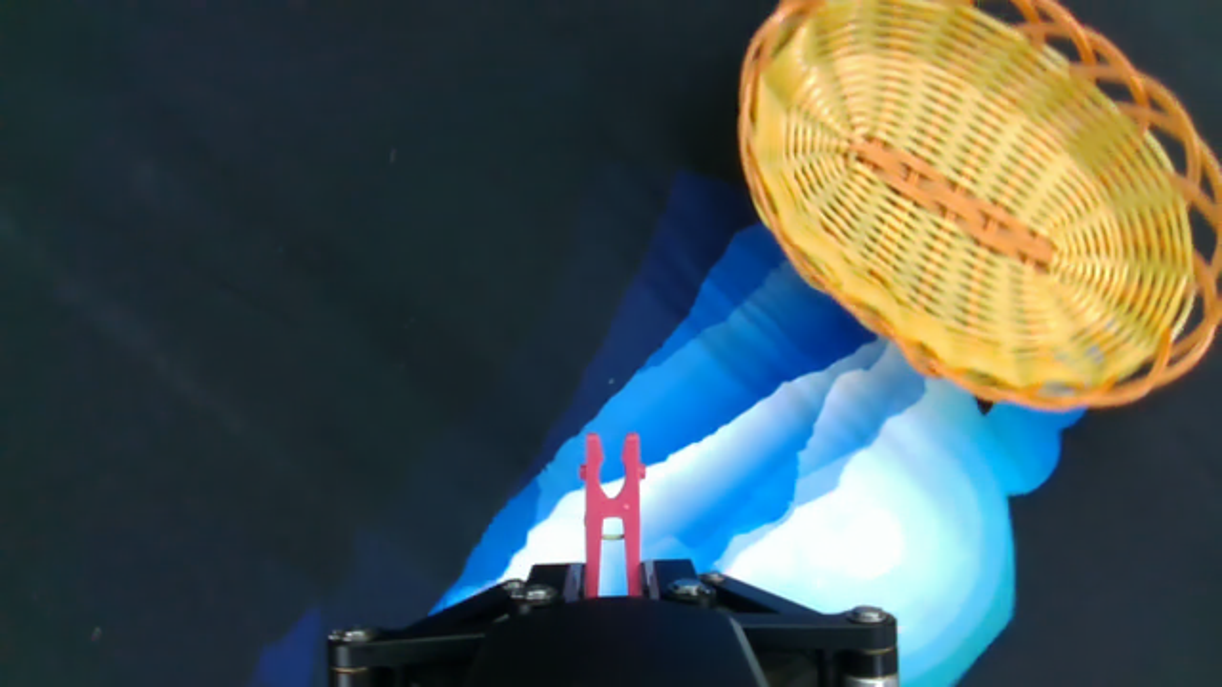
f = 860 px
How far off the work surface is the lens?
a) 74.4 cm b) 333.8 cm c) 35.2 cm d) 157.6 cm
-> c
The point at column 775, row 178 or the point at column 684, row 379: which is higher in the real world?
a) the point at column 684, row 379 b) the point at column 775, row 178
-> b
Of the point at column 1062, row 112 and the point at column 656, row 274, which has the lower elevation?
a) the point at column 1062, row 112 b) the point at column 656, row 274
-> b
